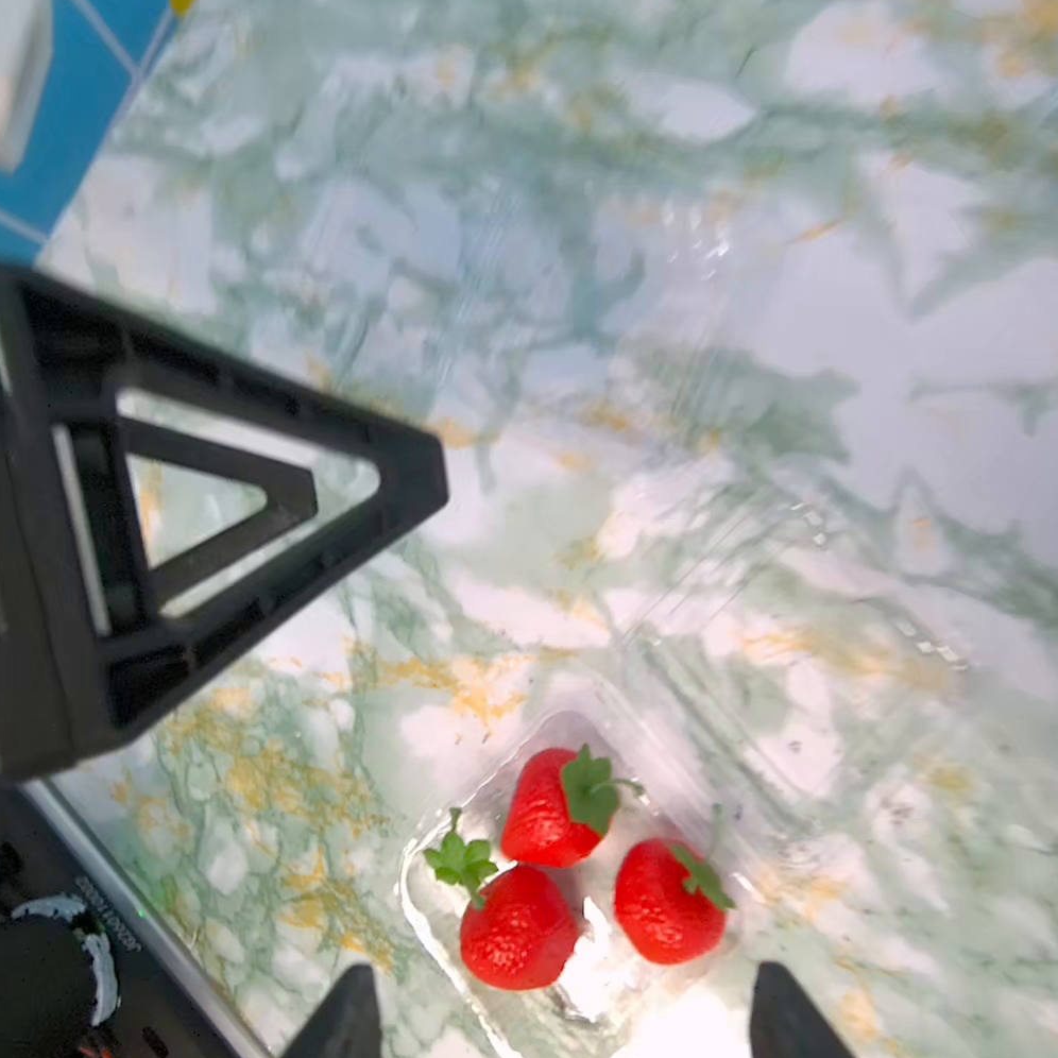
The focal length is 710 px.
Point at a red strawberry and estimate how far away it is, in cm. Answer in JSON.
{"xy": [671, 901], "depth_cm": 23.6}
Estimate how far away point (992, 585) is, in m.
0.253
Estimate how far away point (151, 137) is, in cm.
37.8
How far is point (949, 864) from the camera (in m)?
0.246
